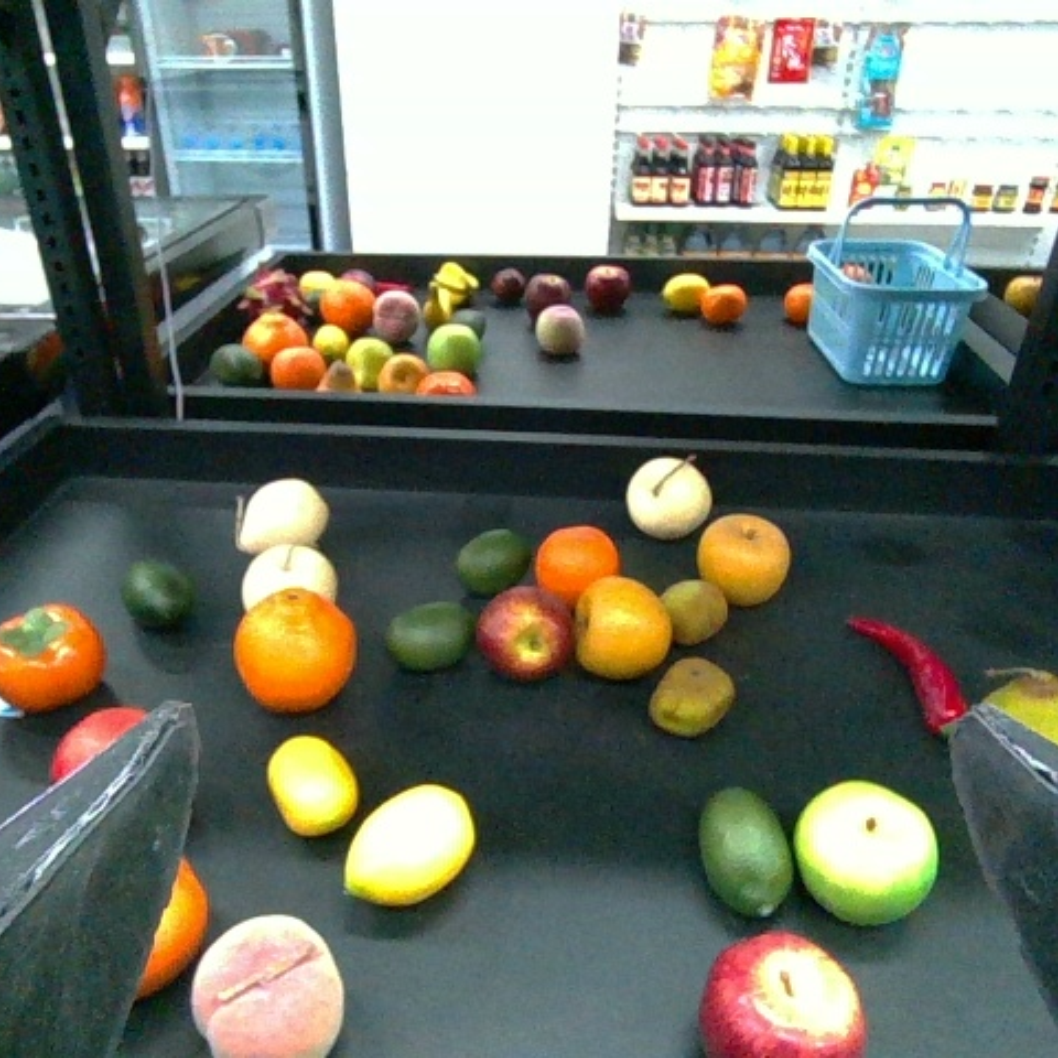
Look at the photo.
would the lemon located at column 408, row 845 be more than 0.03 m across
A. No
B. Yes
B. Yes
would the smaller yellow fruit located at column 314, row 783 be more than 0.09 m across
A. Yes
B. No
B. No
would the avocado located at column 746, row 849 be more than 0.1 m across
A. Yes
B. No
B. No
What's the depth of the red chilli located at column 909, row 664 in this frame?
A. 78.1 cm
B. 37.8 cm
A. 78.1 cm
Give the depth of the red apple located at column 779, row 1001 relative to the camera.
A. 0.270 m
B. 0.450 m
B. 0.450 m
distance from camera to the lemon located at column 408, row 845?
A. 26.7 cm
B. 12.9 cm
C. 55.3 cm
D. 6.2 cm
C. 55.3 cm
